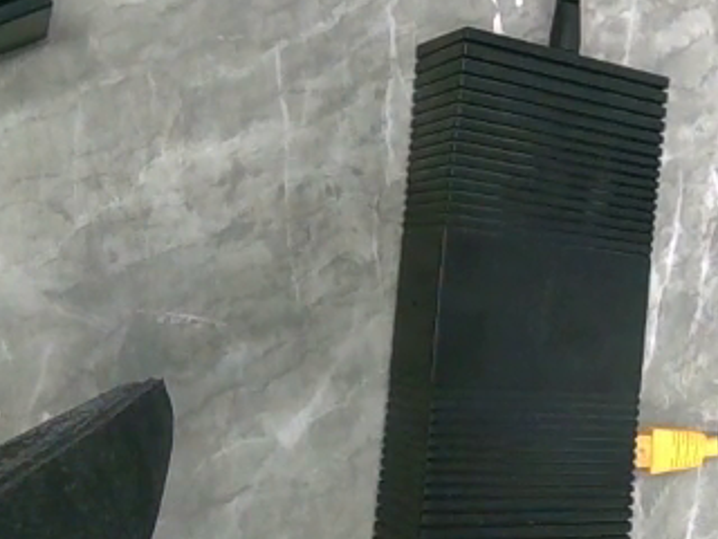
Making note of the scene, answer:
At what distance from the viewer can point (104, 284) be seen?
0.235 m

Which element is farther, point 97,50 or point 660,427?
point 660,427

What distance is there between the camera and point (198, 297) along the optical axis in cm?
24.3

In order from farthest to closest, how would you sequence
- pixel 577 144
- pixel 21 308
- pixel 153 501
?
pixel 577 144, pixel 21 308, pixel 153 501

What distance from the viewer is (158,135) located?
0.240 metres

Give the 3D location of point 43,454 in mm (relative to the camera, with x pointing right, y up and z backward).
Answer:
(-35, -21, -115)

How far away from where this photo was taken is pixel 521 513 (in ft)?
0.802

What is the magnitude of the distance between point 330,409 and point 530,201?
75mm

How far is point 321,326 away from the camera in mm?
255

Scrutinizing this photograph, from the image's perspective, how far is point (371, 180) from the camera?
26.0 centimetres

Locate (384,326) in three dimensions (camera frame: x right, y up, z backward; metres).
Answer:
(0.008, -0.015, -0.261)

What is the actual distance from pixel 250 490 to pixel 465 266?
0.078 metres

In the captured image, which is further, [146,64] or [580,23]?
[580,23]

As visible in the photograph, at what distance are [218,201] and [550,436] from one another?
0.339 ft

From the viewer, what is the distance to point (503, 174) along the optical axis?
24.4cm

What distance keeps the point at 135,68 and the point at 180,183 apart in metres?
0.029

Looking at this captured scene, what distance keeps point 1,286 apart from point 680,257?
19.5 cm

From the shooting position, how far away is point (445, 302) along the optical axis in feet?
0.778

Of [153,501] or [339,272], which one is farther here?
[339,272]

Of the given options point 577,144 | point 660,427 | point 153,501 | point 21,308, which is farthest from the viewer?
point 660,427

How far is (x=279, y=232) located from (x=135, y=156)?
3.9 centimetres

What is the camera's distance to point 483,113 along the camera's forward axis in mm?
241

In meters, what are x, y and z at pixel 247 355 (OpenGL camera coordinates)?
(-0.027, -0.022, -0.248)
